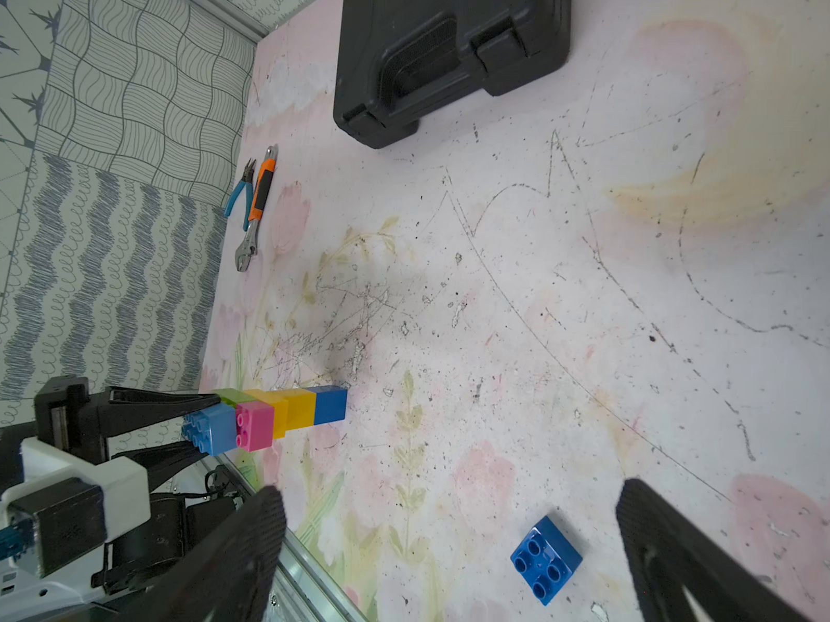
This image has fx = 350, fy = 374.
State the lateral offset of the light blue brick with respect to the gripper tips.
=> left: 0.190 m
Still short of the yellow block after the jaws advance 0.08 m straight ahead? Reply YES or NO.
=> YES
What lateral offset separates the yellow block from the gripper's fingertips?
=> left: 0.151 m
